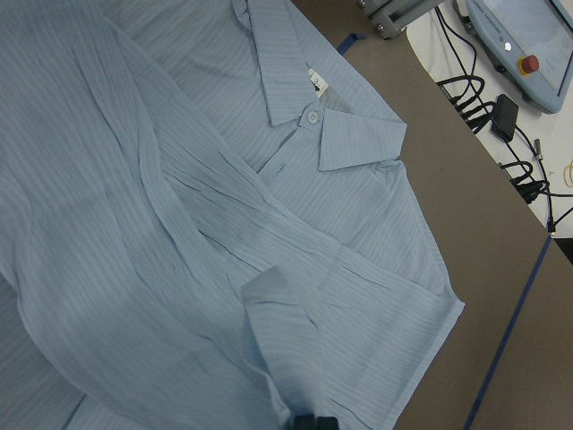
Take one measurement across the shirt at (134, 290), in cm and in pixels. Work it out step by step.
True span ≈ 21.3 cm
Endpoints: (65, 376), (242, 159)
Span in pixels = sqrt((242 - 65)^2 + (376 - 159)^2) = 280 px
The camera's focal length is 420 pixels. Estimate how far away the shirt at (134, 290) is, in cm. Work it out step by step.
Distance from the camera = focal length * true span / span in pixels = 420 * 21.3 / 280 = 31.9 cm
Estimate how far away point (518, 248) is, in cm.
56.3
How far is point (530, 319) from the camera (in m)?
0.563
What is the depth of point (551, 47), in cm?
75.7
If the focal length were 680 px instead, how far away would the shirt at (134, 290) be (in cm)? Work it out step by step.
Distance from the camera = focal length * true span / span in pixels = 680 * 21.3 / 280 = 51.7 cm
